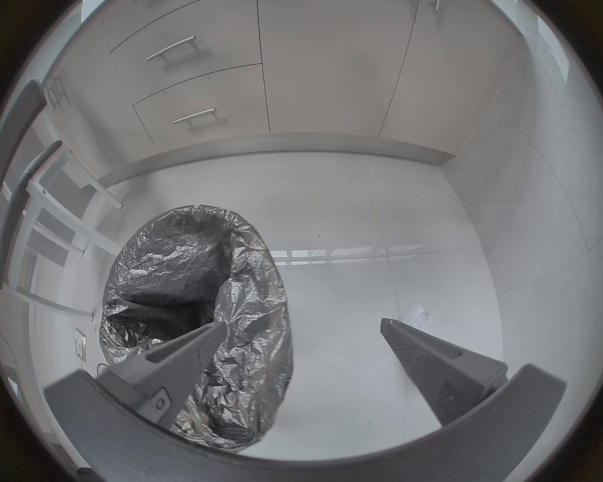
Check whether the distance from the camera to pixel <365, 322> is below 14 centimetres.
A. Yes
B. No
B
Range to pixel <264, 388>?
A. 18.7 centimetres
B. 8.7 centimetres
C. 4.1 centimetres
B
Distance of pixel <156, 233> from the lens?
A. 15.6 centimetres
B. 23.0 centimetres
A
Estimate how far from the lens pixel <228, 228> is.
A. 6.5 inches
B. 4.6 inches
A
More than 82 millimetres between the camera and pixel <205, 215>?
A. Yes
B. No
A
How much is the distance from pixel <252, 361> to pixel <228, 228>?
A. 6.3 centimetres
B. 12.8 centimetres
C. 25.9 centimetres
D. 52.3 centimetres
B
